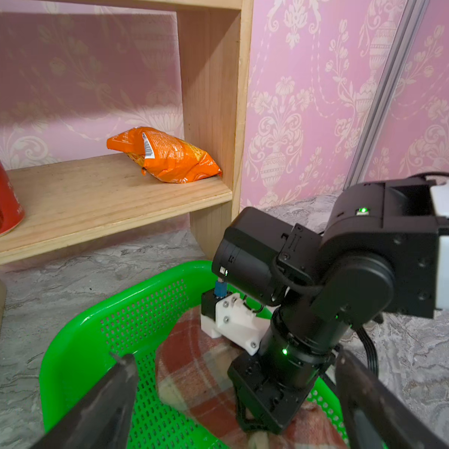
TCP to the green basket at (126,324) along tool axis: 197 millimetres
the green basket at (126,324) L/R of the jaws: left
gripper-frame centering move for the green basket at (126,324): 159 millimetres to the left; 201 millimetres down
